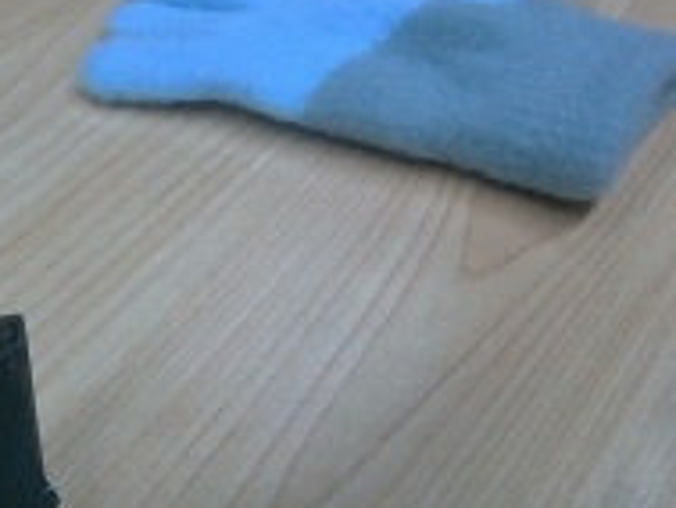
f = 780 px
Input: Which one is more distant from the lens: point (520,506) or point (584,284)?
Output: Point (584,284)
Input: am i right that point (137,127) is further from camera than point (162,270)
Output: Yes
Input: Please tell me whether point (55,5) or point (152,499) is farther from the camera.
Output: Point (55,5)
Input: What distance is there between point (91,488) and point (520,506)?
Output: 7 cm
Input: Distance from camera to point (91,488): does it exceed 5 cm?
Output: Yes
